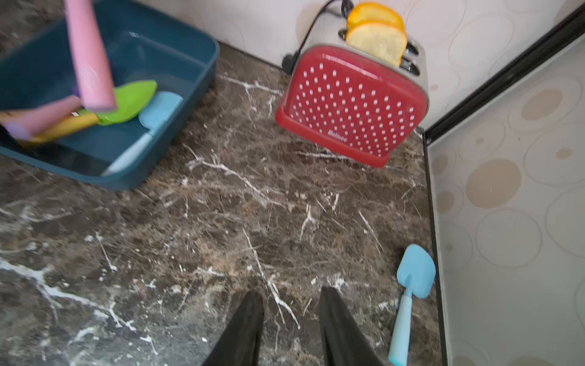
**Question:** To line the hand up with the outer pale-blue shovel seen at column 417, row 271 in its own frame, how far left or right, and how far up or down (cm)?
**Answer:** Right 24.0 cm, down 23.1 cm.

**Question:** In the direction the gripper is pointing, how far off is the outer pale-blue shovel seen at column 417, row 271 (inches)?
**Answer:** 8.7 in.

